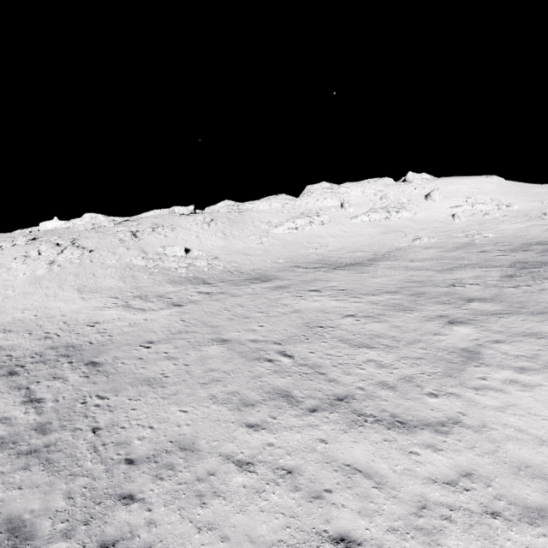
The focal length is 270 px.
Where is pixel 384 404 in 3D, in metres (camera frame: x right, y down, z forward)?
(4.34, 5.12, 10.73)

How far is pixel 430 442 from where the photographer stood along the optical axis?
9.05m

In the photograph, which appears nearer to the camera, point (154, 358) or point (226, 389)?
point (226, 389)

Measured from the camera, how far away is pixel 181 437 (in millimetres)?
9484

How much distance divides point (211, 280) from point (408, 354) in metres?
20.7

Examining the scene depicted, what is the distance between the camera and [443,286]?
70.9ft

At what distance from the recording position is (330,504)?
732 centimetres

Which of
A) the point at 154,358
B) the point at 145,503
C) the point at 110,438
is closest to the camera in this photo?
the point at 145,503

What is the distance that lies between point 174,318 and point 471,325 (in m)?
18.7

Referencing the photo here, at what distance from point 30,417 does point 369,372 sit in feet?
45.9

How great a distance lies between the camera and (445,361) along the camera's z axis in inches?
511

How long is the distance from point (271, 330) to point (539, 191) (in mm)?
67094

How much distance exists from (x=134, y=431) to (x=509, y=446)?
12535 mm

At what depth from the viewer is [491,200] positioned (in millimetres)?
52312

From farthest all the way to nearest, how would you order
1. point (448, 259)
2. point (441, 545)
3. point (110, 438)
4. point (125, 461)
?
1. point (448, 259)
2. point (110, 438)
3. point (125, 461)
4. point (441, 545)

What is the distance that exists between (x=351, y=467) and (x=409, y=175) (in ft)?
233

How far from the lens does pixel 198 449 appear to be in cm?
900

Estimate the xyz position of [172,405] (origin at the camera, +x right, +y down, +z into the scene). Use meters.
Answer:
(-4.04, 5.24, 10.91)

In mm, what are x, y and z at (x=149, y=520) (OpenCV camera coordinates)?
(-3193, 6310, 7023)

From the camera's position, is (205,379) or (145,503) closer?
(145,503)

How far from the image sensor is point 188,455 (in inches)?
346

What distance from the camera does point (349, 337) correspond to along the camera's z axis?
15516mm

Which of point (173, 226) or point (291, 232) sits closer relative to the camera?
point (173, 226)
